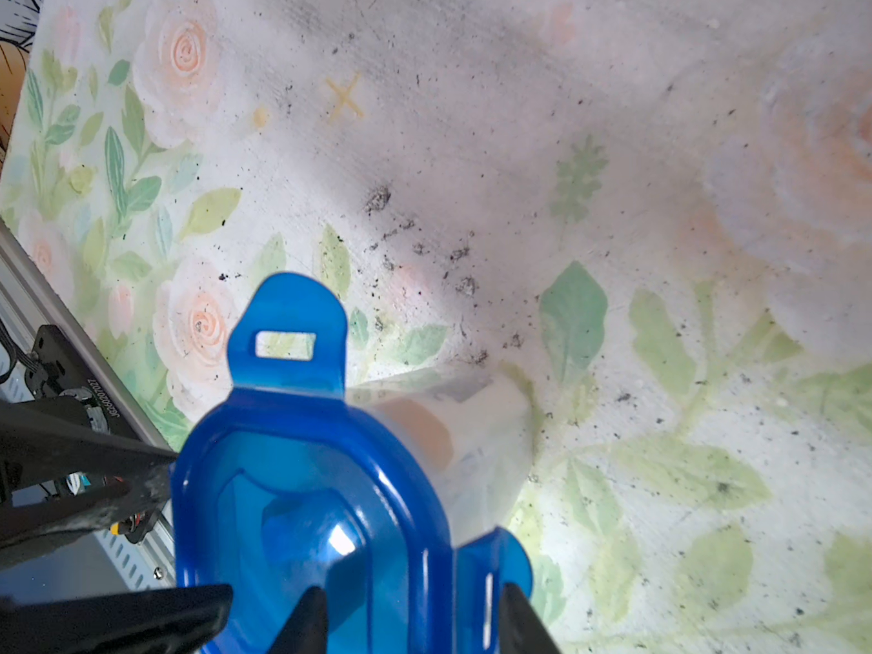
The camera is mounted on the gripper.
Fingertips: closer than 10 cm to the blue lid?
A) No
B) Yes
B) Yes
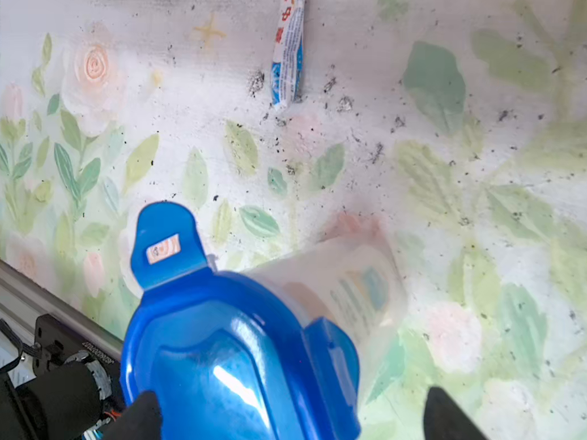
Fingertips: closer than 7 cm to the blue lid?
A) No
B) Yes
B) Yes
